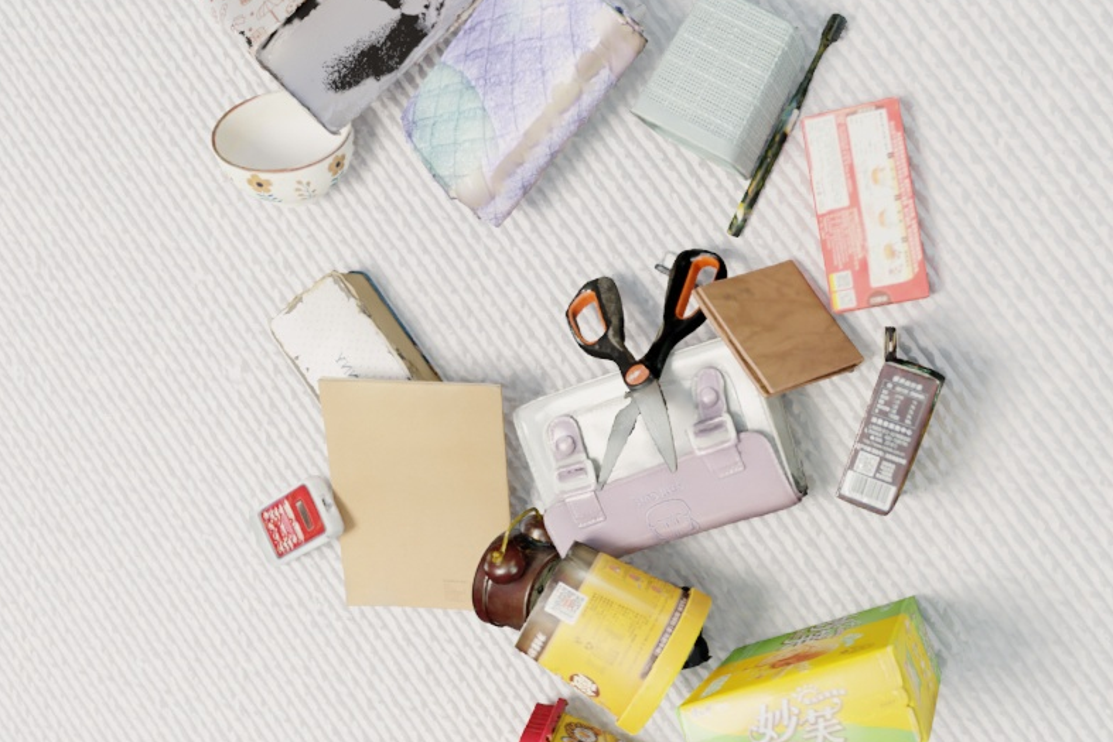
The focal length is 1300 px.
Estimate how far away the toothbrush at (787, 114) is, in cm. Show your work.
Edge pixels: (841, 13), (729, 235)
Physical size across the view ≈ 19.2 cm
Size in the image = √((841 - 729)² + (235 - 13)²) = 249 px
Depth = focal length × physical size / size in the image = 1300 × 19.2 / 249 = 100.2 cm
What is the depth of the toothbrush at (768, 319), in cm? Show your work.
Edge pixels: (694, 294), (863, 359)
Physical size across the view ≈ 14.2 cm
Size in the image = √((863 - 694)² + (359 - 294)²) = 181 px
Depth = focal length × physical size / size in the image = 1300 × 14.2 / 181 = 102.0 cm
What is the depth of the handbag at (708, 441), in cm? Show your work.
Edge pixels: (535, 491), (786, 415)
Physical size across the view ≈ 20.6 cm
Size in the image = √((786 - 535)² + (491 - 415)²) = 262 px
Depth = focal length × physical size / size in the image = 1300 × 20.6 / 262 = 102.2 cm
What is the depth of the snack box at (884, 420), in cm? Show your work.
Edge pixels: (896, 329), (847, 502)
Physical size across the view ≈ 13.2 cm
Size in the image = √((896 - 847)² + (502 - 329)²) = 180 px
Depth = focal length × physical size / size in the image = 1300 × 13.2 / 180 = 95.3 cm
